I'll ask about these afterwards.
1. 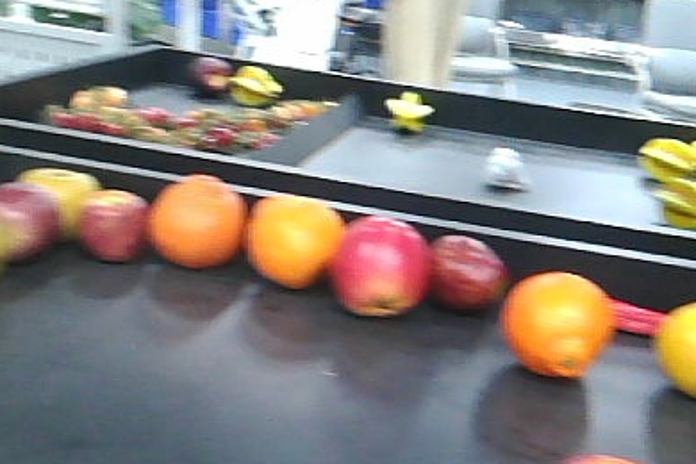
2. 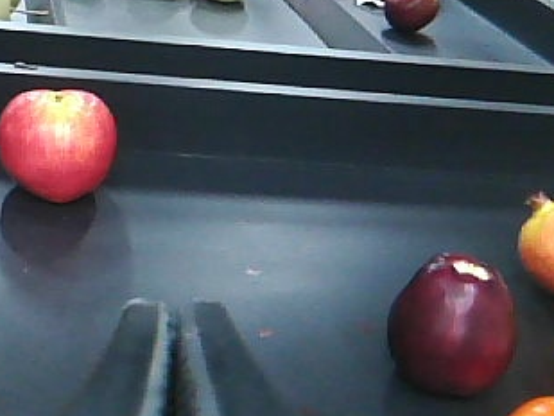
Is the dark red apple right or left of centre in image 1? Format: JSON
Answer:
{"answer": "left"}
